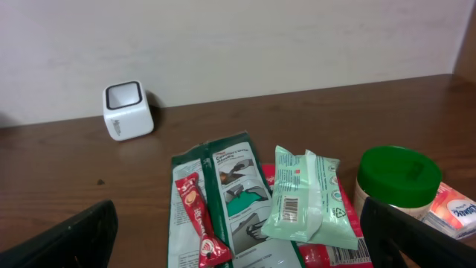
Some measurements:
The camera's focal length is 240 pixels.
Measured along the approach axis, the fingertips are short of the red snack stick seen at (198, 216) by 138 mm.
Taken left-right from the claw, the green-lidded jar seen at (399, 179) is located 148 mm right.
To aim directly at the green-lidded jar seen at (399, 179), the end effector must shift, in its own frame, down.
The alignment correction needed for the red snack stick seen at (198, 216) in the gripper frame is 44 mm left and 129 mm down.
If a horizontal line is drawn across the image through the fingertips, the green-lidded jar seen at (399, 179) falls above it.
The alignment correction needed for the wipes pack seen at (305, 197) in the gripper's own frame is 69 mm right and 88 mm down.
